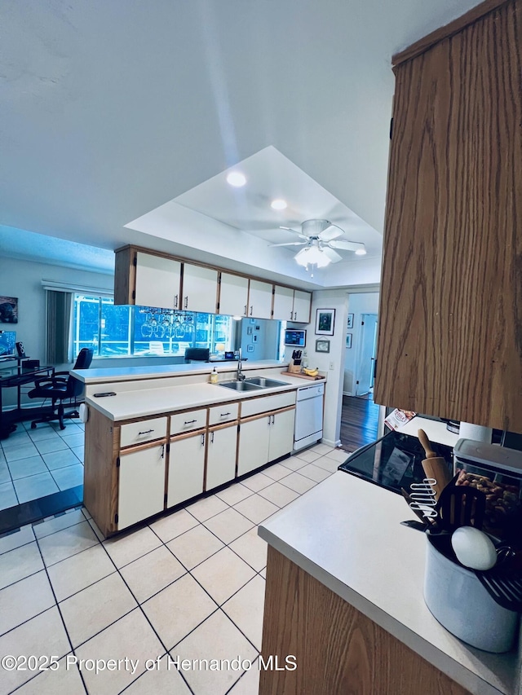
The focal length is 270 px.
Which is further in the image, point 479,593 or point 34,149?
point 34,149

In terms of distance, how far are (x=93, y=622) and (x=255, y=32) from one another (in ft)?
7.96

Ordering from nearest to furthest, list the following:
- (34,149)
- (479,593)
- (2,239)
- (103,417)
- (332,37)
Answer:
(479,593) → (332,37) → (34,149) → (103,417) → (2,239)

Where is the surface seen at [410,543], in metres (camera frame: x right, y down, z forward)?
(0.47, 0.62, 0.87)

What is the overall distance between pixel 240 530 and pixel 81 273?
5492 mm

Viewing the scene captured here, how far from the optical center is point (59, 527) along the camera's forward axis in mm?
2010

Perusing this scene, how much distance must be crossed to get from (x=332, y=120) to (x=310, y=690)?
1772mm

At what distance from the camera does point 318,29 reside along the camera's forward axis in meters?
0.66

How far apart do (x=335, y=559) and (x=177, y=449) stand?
1.66 metres

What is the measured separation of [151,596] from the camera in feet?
5.05

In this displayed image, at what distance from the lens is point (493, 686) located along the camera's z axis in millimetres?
506

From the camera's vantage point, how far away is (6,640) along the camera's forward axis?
129 centimetres

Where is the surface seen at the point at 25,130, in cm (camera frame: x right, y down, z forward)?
(-91, -84, 106)

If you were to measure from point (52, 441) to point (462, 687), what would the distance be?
4.30m

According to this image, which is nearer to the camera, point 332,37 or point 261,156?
point 332,37

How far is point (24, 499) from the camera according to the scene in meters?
2.31

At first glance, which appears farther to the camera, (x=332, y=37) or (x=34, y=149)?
(x=34, y=149)

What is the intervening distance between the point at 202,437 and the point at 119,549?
89 centimetres

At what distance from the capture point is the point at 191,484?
2.31 metres

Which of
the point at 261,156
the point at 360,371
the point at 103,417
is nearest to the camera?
the point at 261,156

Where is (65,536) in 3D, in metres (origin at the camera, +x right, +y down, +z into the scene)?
(-1.37, 1.33, 1.93)

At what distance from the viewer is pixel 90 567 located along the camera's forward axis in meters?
1.70

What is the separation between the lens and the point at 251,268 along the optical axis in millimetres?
2967
